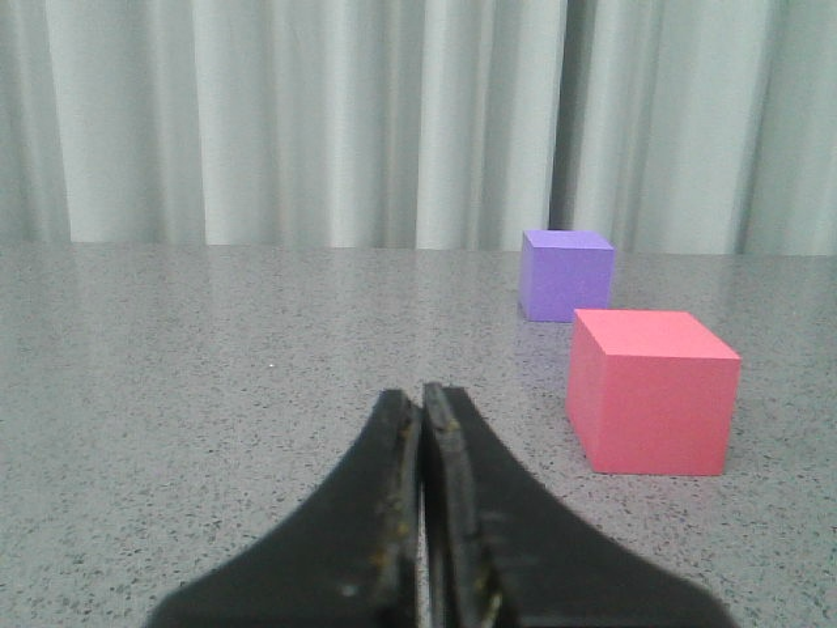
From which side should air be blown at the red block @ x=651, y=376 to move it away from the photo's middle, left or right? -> left
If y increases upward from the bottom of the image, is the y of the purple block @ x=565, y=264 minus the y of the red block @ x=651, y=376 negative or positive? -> positive
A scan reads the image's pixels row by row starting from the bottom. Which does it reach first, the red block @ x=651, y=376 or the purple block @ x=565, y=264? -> the red block
